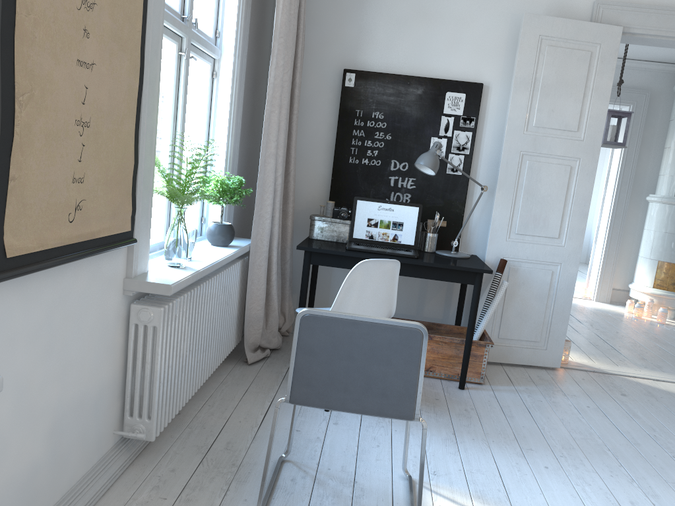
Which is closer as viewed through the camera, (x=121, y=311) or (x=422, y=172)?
(x=121, y=311)

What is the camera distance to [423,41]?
400 cm

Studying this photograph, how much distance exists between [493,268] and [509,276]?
0.13m

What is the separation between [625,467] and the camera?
9.07 ft

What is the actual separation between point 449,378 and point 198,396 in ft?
5.18

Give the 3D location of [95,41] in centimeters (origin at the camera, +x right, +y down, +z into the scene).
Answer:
(-69, -61, 169)

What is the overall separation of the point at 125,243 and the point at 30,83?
73 centimetres

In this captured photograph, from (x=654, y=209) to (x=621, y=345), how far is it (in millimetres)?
2255

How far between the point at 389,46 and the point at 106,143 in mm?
2668

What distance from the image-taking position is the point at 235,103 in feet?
10.9

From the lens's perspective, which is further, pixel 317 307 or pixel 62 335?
pixel 317 307

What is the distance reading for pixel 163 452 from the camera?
2.41 meters

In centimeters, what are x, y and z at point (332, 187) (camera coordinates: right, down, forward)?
(-3, -46, 413)

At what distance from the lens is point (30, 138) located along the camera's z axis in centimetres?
144

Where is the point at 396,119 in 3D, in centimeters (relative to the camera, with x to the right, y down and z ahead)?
(41, -92, 403)

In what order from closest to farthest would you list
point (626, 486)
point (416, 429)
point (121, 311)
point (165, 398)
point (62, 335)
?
point (62, 335), point (121, 311), point (165, 398), point (626, 486), point (416, 429)

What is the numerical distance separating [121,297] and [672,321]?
20.3ft

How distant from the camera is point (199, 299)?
2680mm

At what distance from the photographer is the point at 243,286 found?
3521 millimetres

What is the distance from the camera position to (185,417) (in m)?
2.76

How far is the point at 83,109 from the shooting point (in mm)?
1667

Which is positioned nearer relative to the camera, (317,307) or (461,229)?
(461,229)

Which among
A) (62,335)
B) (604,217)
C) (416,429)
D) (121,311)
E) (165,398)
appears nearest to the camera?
(62,335)
